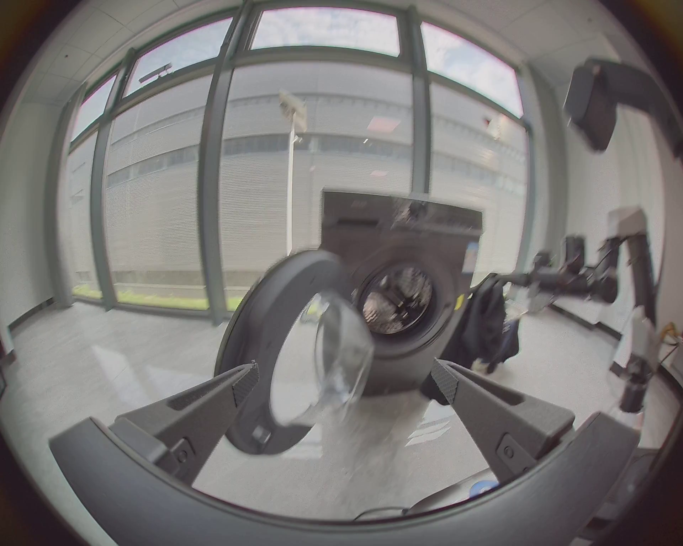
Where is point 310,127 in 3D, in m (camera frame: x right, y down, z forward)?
(-0.210, -0.997, 1.055)

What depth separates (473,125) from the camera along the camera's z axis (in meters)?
1.086

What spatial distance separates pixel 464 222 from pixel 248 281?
1373 millimetres

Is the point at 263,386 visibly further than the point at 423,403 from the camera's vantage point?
No

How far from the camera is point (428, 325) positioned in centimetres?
66.3

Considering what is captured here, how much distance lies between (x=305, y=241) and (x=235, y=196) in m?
0.598

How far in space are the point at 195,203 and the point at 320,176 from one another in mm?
910

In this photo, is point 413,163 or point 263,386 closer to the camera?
point 263,386

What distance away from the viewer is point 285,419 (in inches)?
10.54

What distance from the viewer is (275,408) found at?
0.251 m

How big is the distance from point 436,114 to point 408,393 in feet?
6.131

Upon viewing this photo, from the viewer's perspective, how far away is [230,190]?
3.656 feet

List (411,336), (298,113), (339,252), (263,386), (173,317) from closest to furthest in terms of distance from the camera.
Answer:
1. (263,386)
2. (339,252)
3. (411,336)
4. (298,113)
5. (173,317)

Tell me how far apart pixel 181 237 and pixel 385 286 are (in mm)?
1466

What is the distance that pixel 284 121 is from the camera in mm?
1023

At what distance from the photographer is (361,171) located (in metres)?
1.173

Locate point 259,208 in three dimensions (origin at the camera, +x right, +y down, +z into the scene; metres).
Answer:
(-0.567, -0.439, 1.176)

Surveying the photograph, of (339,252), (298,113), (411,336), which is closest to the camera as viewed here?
(339,252)

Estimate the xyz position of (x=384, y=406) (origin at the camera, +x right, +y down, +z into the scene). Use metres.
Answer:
(0.188, 0.588, 0.685)

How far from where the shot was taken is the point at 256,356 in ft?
0.697

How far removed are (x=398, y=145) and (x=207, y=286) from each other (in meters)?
1.711

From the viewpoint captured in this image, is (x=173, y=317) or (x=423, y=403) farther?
(x=173, y=317)

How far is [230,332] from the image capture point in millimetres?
200
